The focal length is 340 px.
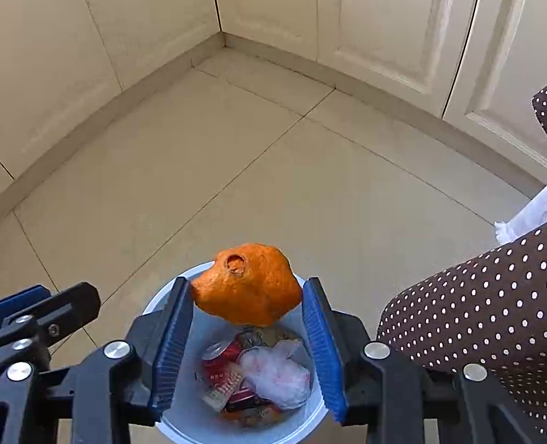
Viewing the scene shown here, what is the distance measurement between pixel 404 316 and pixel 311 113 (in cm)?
76.0

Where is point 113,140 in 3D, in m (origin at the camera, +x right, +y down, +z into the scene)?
(-0.484, -0.246, 0.924)

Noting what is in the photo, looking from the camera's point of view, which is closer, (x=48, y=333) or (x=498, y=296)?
(x=48, y=333)

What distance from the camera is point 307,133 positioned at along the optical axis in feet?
2.926

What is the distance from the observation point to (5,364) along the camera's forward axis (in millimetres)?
61

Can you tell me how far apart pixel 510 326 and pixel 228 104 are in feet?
3.145

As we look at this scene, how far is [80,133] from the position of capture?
0.876 m

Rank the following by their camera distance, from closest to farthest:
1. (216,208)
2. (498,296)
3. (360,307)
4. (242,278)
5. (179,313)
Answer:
(179,313) → (242,278) → (498,296) → (360,307) → (216,208)

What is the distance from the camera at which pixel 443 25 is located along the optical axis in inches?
23.31

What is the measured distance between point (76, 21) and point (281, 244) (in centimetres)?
77.5

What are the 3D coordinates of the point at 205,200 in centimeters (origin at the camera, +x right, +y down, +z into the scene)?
(-16.0, -5.1, 79.4)

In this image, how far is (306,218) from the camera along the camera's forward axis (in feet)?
2.479

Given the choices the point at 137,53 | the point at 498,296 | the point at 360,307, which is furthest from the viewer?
the point at 137,53

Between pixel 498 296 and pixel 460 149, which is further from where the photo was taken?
pixel 460 149

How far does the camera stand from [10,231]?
0.770 m

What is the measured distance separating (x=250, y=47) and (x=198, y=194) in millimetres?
635

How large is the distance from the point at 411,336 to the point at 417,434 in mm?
247

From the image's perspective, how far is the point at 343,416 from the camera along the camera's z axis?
6.5cm

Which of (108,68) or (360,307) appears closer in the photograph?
(360,307)

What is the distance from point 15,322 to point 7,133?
0.879 meters

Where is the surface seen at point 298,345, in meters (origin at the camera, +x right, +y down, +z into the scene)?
(0.041, 0.196, 0.510)

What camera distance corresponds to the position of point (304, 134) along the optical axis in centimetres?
89.3

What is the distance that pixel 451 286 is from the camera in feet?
0.747
